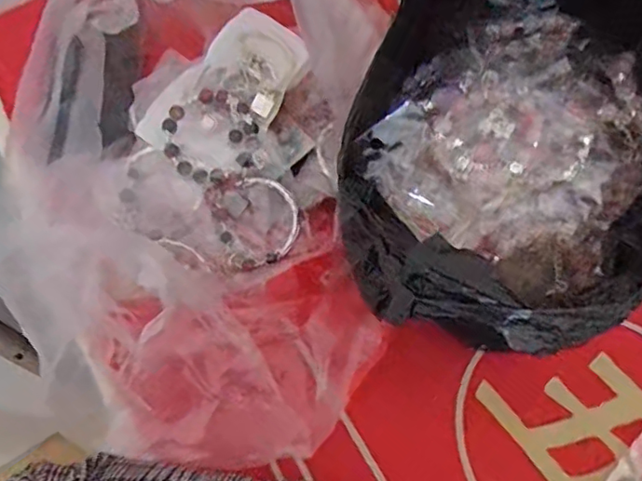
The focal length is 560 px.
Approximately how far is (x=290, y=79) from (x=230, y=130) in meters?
0.06

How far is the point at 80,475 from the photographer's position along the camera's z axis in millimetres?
248

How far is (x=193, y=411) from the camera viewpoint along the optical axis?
0.28 m

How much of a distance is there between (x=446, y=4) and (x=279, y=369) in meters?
0.21

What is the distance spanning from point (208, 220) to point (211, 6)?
16.4 centimetres

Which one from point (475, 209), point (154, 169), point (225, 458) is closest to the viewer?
point (225, 458)

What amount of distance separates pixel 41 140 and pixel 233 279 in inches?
5.25

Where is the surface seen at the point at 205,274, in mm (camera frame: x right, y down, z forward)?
(-69, 21, 333)

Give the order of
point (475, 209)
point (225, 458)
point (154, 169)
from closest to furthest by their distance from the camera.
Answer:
point (225, 458)
point (475, 209)
point (154, 169)

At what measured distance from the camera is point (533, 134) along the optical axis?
297mm

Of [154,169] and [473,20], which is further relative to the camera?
[154,169]

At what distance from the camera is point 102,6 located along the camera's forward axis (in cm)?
32.7

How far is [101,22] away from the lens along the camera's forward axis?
0.33 metres

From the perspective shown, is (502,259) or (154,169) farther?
(154,169)

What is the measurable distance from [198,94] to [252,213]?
0.265 feet

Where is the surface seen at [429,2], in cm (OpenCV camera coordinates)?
(5.4, -11.9, 28.3)

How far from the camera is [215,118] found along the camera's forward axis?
351 mm

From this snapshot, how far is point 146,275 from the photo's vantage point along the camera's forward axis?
267 mm

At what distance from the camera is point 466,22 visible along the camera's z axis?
1.007 feet

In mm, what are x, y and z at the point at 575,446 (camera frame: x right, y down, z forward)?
(134, 109, 295)

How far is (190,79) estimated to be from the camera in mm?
369

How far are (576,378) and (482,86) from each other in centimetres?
17.1

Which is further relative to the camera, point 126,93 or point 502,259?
point 126,93
